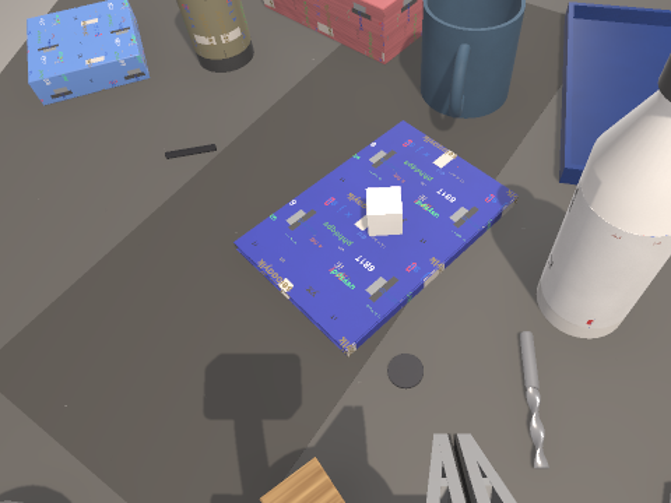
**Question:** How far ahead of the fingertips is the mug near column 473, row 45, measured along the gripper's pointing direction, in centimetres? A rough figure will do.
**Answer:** 31 centimetres

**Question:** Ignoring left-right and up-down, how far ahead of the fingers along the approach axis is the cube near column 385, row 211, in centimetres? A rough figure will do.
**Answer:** 24 centimetres

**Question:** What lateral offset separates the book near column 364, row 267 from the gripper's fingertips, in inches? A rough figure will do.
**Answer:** Left: 1 inch

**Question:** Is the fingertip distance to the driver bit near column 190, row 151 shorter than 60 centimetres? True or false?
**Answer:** True

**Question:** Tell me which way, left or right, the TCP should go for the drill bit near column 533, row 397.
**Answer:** Right

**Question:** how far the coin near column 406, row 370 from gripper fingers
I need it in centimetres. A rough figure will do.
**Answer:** 19 centimetres

